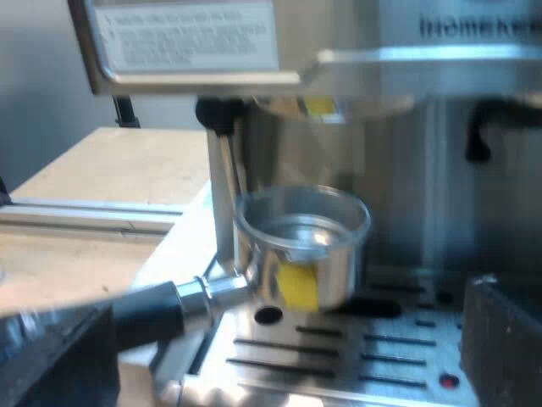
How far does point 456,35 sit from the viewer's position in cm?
17.6

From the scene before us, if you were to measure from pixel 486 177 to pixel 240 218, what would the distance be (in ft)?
0.569

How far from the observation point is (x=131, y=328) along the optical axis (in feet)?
0.639

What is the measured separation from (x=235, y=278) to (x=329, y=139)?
14.1 cm

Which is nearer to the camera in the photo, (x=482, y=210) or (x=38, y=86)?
(x=482, y=210)

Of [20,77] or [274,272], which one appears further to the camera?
[20,77]

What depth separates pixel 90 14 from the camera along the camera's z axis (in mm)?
201

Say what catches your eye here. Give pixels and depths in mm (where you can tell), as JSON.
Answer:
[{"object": "metal holder", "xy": [301, 242]}, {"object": "steam wand", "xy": [229, 161], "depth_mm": 342}]

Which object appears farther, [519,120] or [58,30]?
[58,30]

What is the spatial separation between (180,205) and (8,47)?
844 millimetres

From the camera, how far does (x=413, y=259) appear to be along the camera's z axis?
0.359 meters

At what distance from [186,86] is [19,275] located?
1.214 ft

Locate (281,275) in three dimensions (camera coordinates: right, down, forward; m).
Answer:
(0.001, 0.025, 0.207)

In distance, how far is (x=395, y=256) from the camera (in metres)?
0.362

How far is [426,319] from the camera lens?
1.059 ft

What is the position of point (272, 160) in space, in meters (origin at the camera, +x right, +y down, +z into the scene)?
(-0.004, -0.035, 0.345)

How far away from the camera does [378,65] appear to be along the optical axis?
18.7 centimetres

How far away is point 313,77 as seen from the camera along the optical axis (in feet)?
0.637
